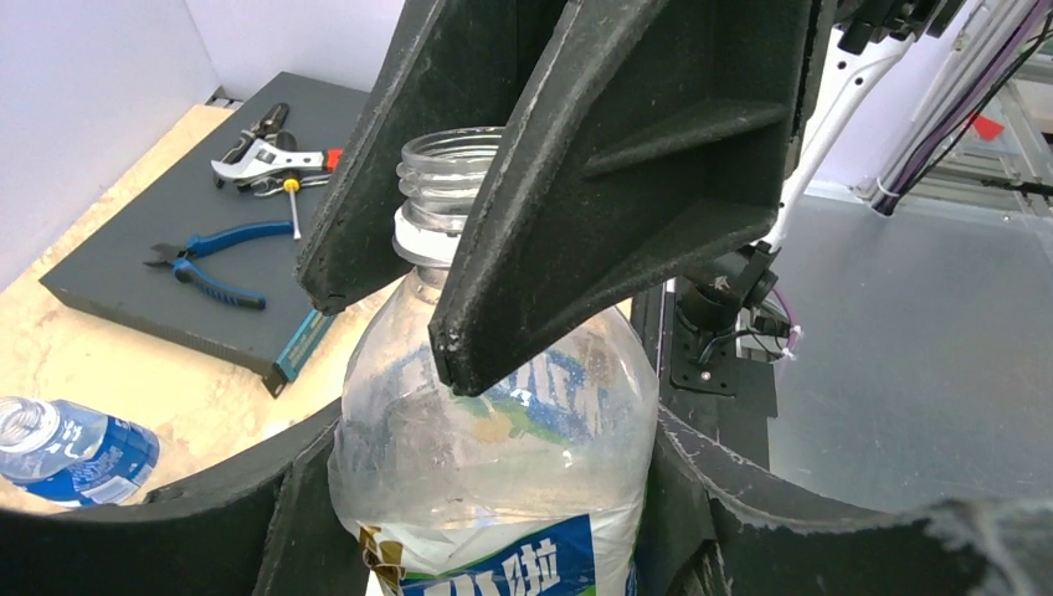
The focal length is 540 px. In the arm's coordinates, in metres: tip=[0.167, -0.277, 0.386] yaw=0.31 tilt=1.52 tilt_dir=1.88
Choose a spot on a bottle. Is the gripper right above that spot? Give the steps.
Bottle: at (78, 456)
Spot straight below the gripper: (507, 388)
Error right in the picture: about -0.274 m
Error up in the picture: about 0.060 m (measured in the arm's xy plane; from this camera angle, the point appears below the landing spot)
Picture right, in the arm's axes = (cos(yaw), sin(yaw)) = (cos(0.31), sin(0.31)) = (0.952, 0.305)
Picture up, in the arm's axes = (-sin(yaw), cos(yaw)) = (-0.305, 0.952)
Move = error right * picture right + error up * picture up = -0.274 * (0.952, 0.305) + 0.060 * (-0.305, 0.952) = (-0.279, -0.026) m
Target = tip + move = (0.167, -0.277) + (-0.279, -0.026) = (-0.112, -0.303) m
Distance to move = sqrt((-0.279)^2 + (-0.026)^2) = 0.280 m
Lined up (within 0.02 m)? 0.280 >= 0.02, so no
